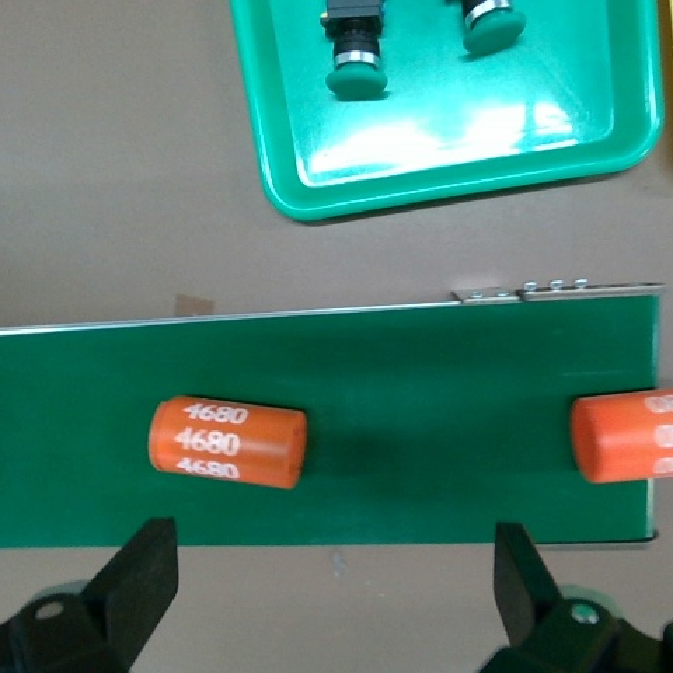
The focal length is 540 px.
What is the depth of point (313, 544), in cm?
34.3
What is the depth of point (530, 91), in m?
0.350
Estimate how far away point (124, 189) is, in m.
0.387
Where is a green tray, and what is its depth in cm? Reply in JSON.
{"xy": [561, 105], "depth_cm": 34.9}
